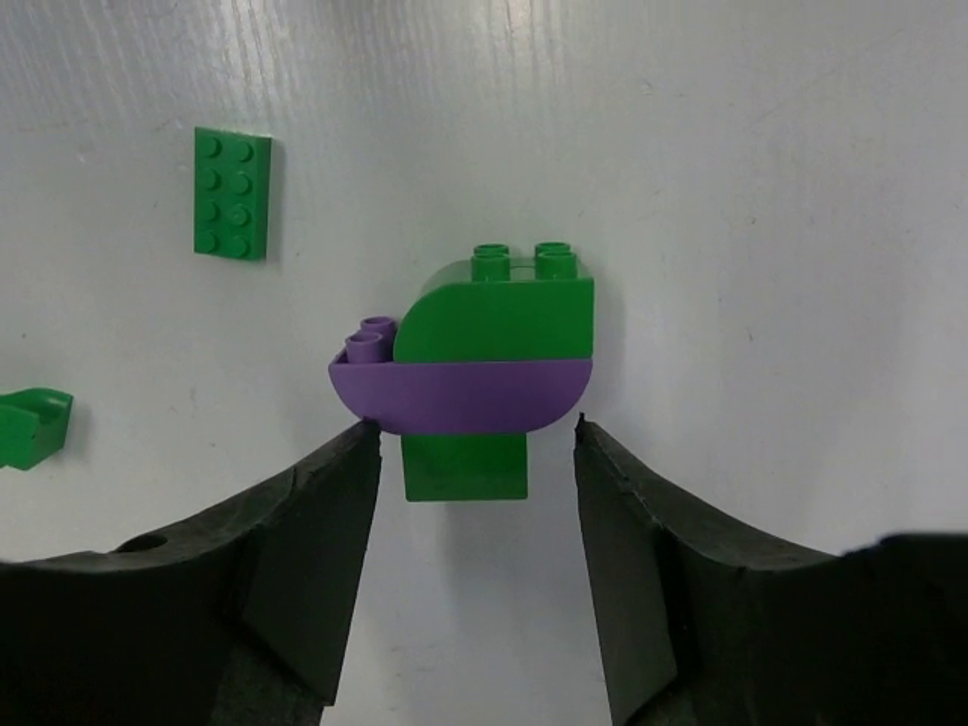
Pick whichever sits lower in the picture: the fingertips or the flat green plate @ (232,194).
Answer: The fingertips
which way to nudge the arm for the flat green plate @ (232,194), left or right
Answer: Left
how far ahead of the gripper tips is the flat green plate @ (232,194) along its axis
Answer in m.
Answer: 0.047 m
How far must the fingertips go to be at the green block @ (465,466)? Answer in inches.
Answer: 0.3 in
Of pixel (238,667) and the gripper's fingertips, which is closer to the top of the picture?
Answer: The gripper's fingertips
